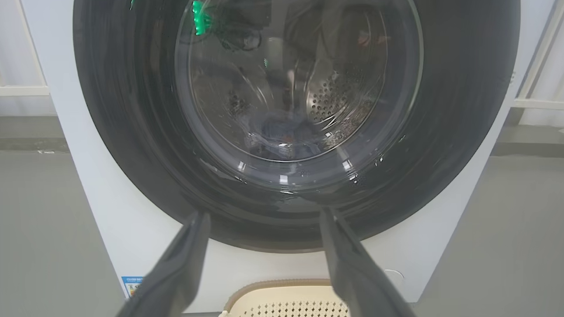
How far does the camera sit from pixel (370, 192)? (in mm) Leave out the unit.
427
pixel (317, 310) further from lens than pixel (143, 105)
Yes.
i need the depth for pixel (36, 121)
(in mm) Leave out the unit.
970
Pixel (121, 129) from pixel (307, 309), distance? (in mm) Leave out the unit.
441
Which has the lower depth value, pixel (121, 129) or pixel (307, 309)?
pixel (121, 129)
